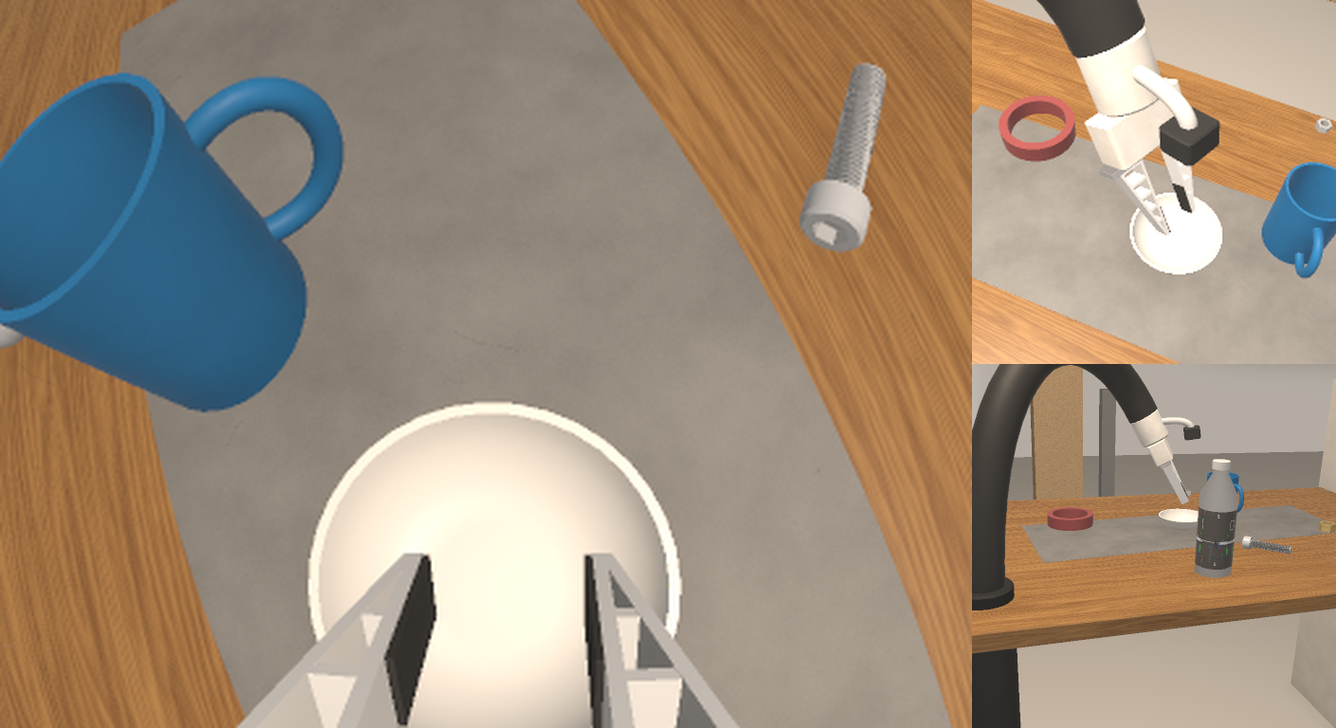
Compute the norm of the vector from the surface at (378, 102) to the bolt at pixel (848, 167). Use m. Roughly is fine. About 0.19 m, straight-line.
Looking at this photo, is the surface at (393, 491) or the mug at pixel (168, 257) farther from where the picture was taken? I think the surface at (393, 491).
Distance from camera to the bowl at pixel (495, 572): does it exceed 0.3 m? No.
